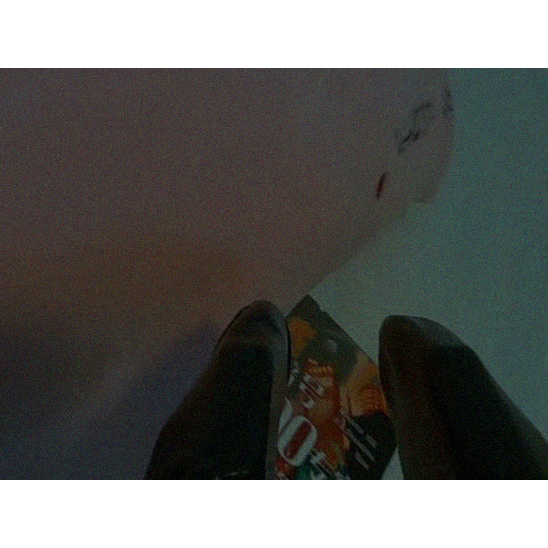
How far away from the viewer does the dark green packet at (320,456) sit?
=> about 232 millimetres
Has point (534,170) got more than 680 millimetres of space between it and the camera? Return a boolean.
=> false
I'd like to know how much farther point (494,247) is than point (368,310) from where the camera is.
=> about 123 millimetres
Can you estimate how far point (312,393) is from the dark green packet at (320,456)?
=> about 31 millimetres
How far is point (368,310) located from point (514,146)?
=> about 351 millimetres
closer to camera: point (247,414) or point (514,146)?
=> point (247,414)
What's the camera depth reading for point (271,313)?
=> about 100 millimetres
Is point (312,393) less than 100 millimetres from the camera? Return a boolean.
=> false
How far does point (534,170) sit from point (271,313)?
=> about 542 millimetres
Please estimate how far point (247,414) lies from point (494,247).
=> about 409 millimetres
